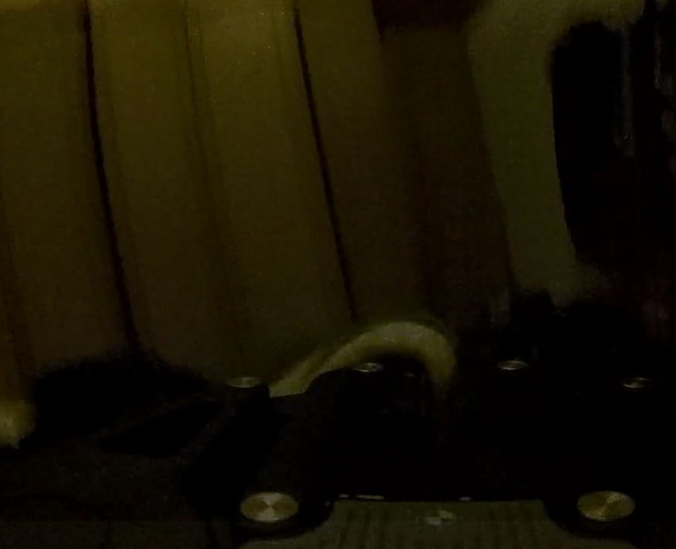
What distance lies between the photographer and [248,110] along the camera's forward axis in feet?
5.646

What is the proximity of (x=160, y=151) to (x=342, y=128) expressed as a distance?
0.627 meters

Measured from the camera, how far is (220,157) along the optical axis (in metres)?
1.692

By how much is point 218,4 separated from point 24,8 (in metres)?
0.651

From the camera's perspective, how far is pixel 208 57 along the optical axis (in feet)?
5.455

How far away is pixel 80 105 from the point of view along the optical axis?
1.538 m

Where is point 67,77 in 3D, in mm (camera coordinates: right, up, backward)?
(-843, 560, -1509)

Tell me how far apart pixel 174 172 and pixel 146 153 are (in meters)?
0.103

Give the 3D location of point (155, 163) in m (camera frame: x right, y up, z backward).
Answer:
(-0.554, 0.314, -1.612)

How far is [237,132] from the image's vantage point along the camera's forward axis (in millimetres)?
1708

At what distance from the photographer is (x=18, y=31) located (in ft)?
4.655

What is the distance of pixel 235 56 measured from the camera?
5.581 feet

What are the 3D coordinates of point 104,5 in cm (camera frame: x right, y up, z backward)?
(-76.0, 79.5, -151.6)

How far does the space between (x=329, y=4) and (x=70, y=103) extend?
95.5 cm

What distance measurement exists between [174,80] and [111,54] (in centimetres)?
22.1

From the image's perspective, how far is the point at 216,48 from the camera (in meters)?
1.673

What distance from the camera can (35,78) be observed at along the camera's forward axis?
4.809 feet
